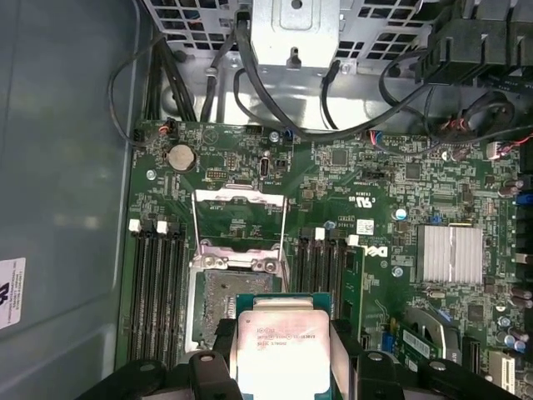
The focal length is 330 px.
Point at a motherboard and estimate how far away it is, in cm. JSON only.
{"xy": [408, 237], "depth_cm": 25.3}
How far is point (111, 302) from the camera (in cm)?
24.3
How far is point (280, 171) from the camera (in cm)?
25.8
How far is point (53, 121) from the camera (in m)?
0.166
